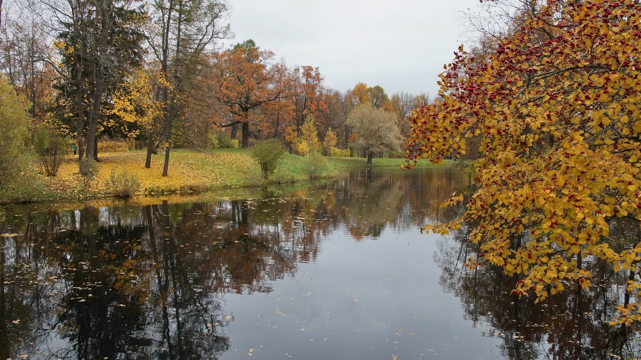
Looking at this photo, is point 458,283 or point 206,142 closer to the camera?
point 458,283

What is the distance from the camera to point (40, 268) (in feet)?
27.7

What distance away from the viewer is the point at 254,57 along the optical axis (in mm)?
37062

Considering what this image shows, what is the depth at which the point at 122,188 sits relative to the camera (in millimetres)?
18781

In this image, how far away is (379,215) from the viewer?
1630 cm

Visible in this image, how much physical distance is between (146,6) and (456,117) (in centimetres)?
2365

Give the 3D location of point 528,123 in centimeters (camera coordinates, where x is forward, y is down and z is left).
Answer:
(353, -51, -186)

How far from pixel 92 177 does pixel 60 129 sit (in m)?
4.11

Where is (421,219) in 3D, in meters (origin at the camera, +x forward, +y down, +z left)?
(15.47, 1.55, -3.96)

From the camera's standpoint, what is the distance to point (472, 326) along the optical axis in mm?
6379

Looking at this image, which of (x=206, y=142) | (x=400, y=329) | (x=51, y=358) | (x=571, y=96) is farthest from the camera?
(x=206, y=142)

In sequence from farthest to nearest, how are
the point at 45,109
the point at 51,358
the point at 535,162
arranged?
the point at 45,109 → the point at 51,358 → the point at 535,162

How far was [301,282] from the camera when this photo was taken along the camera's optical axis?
8.23 meters

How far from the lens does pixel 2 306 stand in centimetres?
645

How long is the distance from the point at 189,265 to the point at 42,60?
1267 cm

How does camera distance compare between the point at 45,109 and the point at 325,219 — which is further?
the point at 45,109

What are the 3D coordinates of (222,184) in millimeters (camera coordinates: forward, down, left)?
(24766, 307, 6130)

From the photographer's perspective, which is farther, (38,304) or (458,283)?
(458,283)

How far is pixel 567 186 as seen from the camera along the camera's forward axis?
3.12 m

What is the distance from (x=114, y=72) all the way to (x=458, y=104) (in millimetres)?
15652

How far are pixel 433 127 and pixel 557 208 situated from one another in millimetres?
1334

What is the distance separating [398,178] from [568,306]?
96.0ft

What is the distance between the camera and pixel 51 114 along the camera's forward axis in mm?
20578
